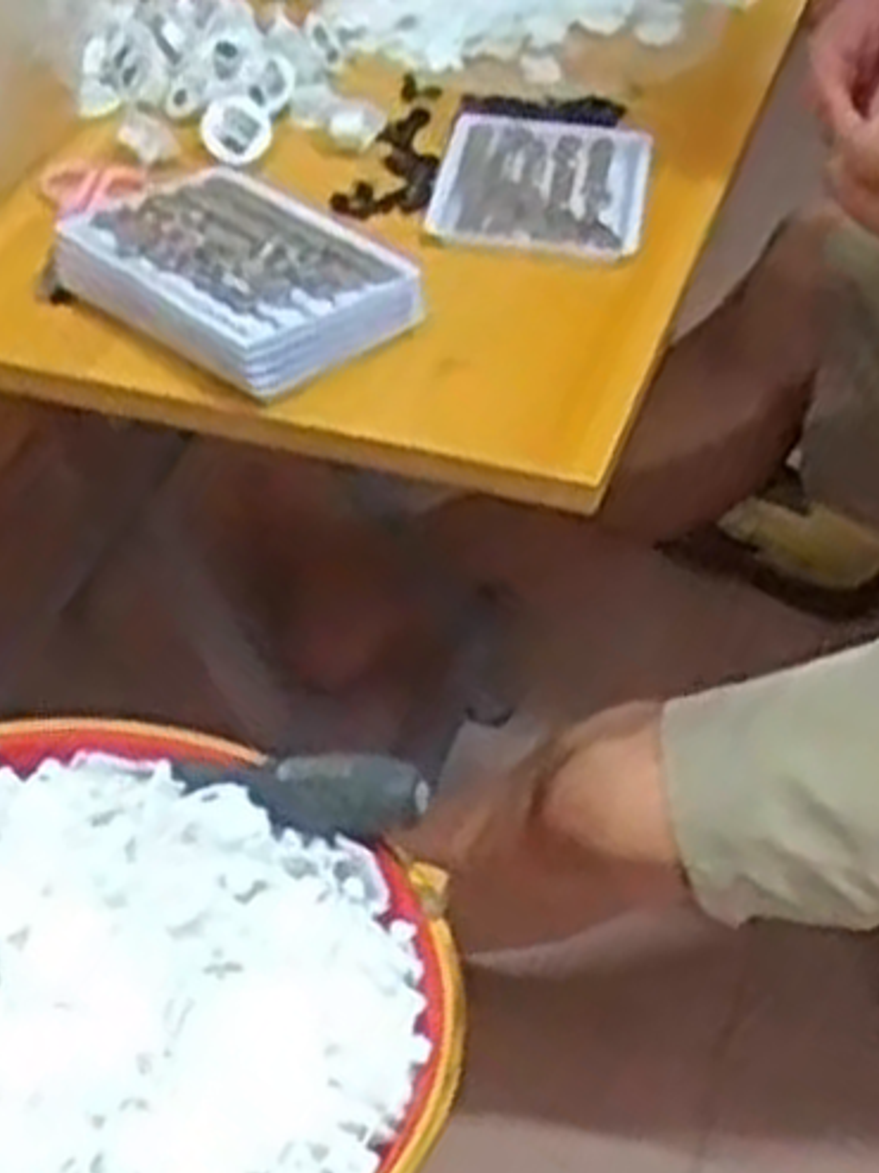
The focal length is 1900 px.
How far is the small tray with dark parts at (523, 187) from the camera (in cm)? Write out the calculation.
Edges: (436, 175), (646, 198)
Real size ~ 10.2 cm
Size in the image = sqrt((646 - 436)**2 + (198 - 175)**2) = 211 px
Depth = focal length * real size / size in the image = 1900 * 10.2 / 211 = 91.8 cm
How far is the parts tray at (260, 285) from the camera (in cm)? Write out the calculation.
Edges: (57, 226), (422, 315)
Real size ~ 16.1 cm
Size in the image = sqrt((422 - 57)**2 + (315 - 226)**2) = 376 px
Depth = focal length * real size / size in the image = 1900 * 16.1 / 376 = 81.4 cm
